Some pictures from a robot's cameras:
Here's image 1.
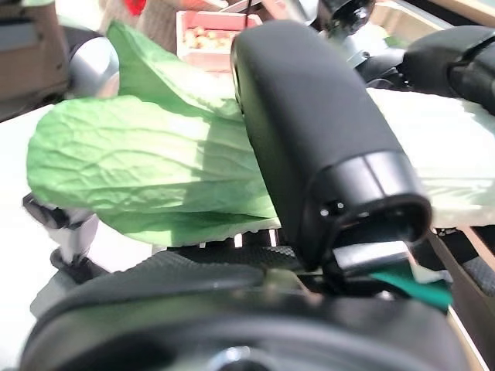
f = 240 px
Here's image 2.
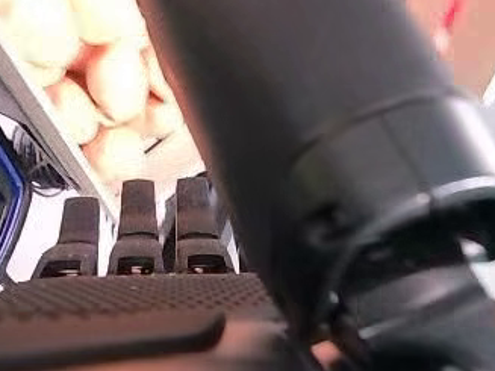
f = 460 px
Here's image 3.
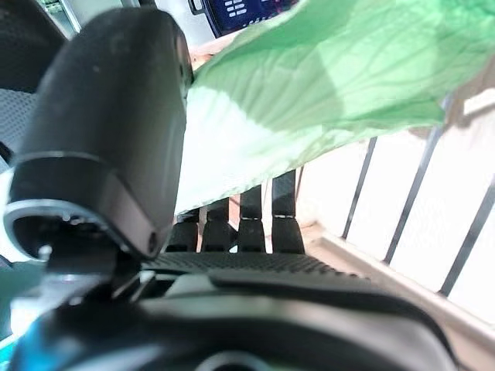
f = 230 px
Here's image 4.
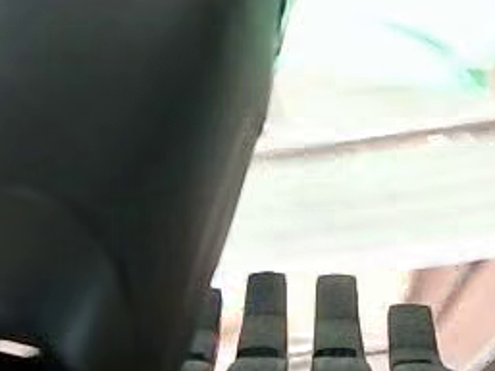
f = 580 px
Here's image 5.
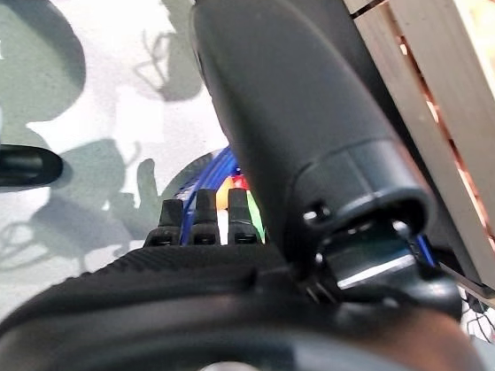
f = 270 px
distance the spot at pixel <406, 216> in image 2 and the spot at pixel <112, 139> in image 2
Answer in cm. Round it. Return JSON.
{"value_cm": 40}
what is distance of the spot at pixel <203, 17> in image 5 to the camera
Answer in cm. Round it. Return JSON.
{"value_cm": 7}
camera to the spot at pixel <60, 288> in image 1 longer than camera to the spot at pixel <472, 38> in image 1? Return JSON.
{"value": true}
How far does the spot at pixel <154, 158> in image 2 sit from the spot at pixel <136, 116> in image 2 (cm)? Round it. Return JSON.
{"value_cm": 10}
